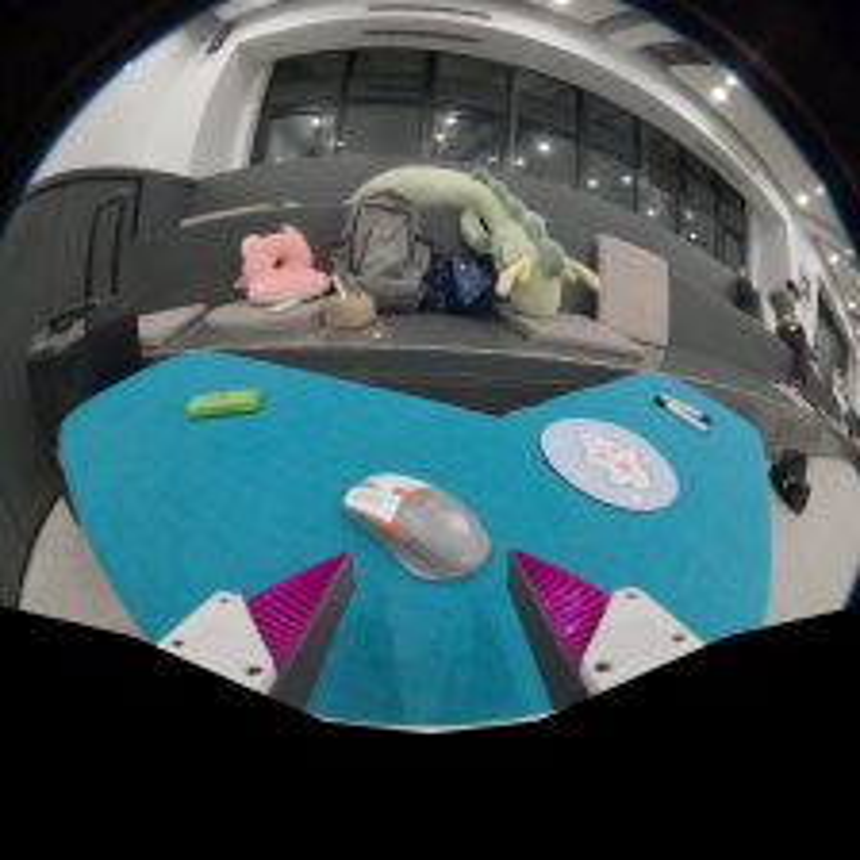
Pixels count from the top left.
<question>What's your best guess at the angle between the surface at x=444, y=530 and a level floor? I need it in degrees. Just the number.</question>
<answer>27</answer>
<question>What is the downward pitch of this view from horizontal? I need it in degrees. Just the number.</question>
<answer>29</answer>
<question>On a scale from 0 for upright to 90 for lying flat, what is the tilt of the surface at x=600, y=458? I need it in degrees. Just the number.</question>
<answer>89</answer>
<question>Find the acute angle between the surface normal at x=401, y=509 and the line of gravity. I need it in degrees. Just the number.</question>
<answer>16</answer>
